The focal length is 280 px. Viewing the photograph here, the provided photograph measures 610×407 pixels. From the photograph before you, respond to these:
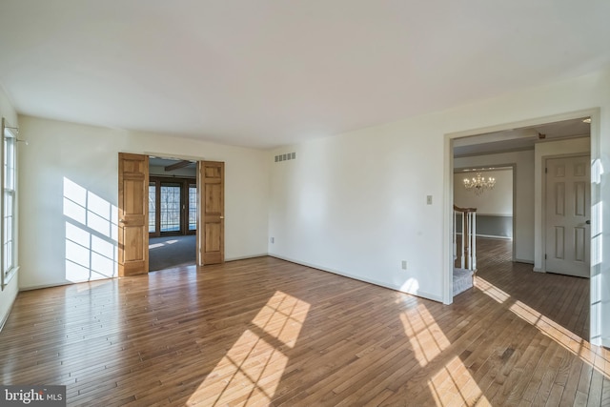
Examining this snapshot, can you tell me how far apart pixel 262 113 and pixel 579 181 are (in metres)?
5.70

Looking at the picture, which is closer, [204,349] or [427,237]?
[204,349]

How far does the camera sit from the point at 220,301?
147 inches

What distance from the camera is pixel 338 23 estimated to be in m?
1.92

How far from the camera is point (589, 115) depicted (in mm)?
2699

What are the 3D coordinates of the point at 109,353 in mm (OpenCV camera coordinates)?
(-1737, 1327, 2461)

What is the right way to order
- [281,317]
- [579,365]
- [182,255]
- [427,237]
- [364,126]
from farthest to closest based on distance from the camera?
[182,255]
[364,126]
[427,237]
[281,317]
[579,365]

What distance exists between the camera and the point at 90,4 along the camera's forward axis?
1737 millimetres

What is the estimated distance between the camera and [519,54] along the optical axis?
7.62 ft

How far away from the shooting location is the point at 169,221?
10.9 m

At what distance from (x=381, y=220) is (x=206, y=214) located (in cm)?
362

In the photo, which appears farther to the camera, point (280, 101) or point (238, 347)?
point (280, 101)

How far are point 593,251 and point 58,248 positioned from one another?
22.7ft

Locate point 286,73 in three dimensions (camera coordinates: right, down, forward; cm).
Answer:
(-18, -126, 270)

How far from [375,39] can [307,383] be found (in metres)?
2.63

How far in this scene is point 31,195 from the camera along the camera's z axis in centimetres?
419

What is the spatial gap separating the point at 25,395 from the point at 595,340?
186 inches

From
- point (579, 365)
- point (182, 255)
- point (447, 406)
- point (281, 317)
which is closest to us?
point (447, 406)

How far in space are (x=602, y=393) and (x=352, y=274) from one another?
10.6 feet

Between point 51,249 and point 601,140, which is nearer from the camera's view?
point 601,140

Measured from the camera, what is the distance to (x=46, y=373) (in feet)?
7.08

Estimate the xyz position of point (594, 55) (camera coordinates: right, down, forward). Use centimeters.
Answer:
(243, -124, 233)

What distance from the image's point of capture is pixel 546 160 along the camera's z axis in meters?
5.32
